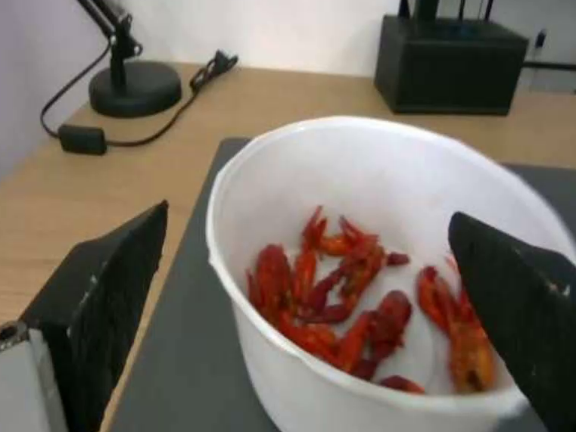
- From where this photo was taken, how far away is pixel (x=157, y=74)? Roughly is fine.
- 63 cm
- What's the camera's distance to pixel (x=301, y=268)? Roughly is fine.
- 31 cm
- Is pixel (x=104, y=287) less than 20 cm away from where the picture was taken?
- Yes
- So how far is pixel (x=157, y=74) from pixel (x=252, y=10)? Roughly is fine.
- 21 cm
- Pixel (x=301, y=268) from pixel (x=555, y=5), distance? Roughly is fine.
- 339 cm
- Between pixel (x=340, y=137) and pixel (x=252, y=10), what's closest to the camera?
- Pixel (x=340, y=137)
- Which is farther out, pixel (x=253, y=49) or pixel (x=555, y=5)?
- Pixel (x=555, y=5)
